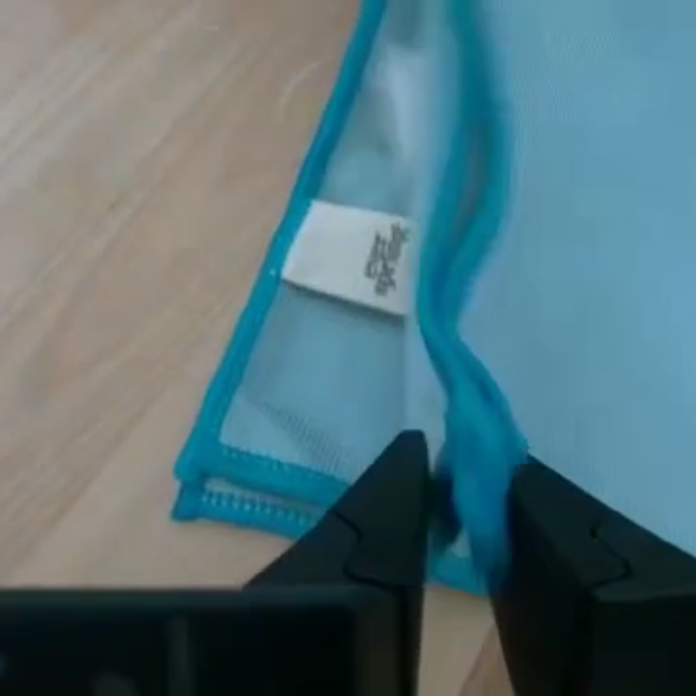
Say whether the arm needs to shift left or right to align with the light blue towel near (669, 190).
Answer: right
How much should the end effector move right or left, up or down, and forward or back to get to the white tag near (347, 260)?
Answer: left: 0.022 meters, up: 0.023 meters, forward: 0.063 meters
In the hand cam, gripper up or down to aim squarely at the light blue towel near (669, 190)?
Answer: up
